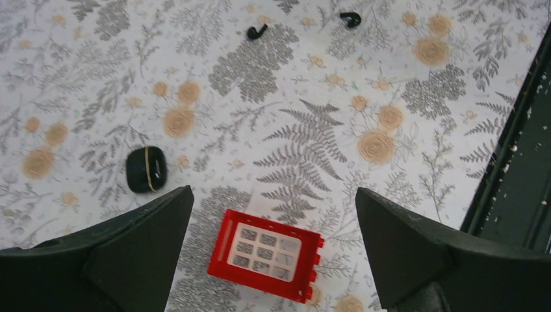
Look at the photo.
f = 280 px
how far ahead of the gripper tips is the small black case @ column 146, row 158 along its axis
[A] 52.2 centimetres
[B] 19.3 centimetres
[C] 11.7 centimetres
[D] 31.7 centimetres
C

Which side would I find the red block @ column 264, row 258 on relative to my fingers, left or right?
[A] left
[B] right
A

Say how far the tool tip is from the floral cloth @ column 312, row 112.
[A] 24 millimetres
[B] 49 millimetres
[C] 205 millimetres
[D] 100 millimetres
C

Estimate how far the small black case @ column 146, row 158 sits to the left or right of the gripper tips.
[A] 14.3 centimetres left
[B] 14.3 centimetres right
A

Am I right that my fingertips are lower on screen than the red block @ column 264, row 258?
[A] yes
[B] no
B

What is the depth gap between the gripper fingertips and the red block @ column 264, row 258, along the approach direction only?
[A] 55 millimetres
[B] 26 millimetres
B

